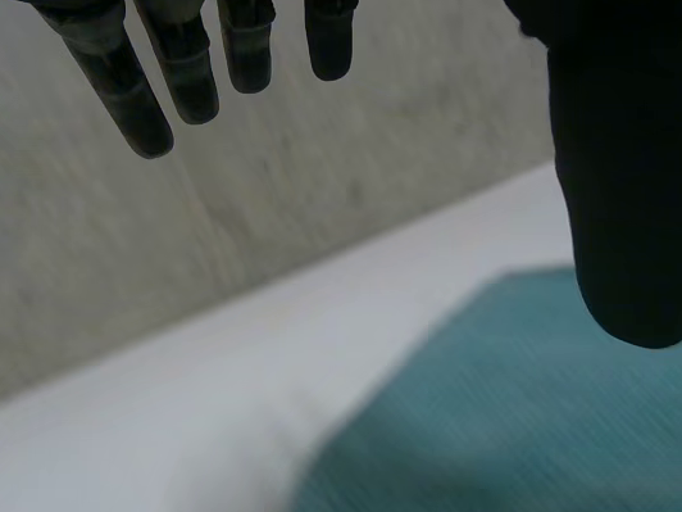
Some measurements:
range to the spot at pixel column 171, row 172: 60 centimetres
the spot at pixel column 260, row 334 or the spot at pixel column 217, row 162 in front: The spot at pixel column 260, row 334
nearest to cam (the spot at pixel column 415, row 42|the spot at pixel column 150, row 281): The spot at pixel column 150, row 281
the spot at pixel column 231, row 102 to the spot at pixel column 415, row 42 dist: 29 centimetres
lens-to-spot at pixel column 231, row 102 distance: 62 centimetres
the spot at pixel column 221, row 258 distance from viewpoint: 64 centimetres
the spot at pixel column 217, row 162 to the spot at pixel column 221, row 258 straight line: 12 centimetres
